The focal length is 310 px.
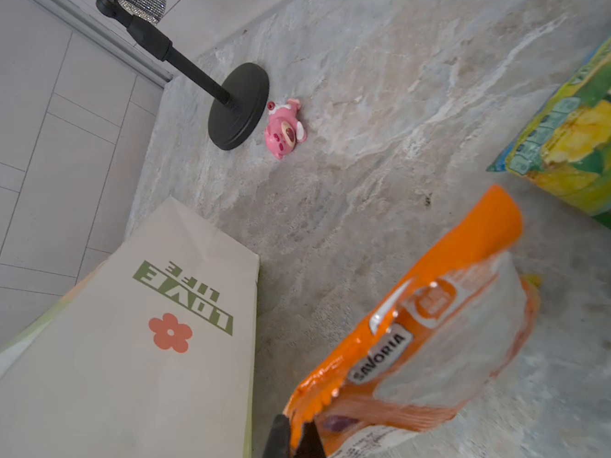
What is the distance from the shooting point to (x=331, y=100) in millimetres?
335

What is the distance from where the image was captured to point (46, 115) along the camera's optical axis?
1.874ft

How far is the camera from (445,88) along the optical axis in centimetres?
25.5

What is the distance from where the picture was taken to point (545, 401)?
16.4cm

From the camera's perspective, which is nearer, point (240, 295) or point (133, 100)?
point (240, 295)

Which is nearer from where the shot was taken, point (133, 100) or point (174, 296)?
point (174, 296)

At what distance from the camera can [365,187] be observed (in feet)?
0.904

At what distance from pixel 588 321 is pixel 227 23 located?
1.938 ft

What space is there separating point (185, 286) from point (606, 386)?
24.8 cm

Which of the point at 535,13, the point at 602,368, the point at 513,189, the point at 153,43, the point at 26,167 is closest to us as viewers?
the point at 602,368

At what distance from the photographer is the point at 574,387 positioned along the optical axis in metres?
0.159

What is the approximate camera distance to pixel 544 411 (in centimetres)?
16.3

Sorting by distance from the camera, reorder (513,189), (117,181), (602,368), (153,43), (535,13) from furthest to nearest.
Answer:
(117,181)
(153,43)
(535,13)
(513,189)
(602,368)

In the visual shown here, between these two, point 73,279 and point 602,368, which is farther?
point 73,279

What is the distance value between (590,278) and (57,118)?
0.777m

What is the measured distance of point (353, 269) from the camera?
0.259 meters

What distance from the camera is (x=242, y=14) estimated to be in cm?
51.6

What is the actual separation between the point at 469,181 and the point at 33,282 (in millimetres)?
718

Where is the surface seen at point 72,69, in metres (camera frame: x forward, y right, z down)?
(0.599, -0.449, -0.285)

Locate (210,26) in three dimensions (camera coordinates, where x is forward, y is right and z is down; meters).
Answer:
(0.553, -0.165, -0.323)

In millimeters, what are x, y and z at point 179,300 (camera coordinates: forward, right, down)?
(210, -88, 47)

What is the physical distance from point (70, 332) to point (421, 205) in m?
0.232

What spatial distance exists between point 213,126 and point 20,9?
42.8 cm
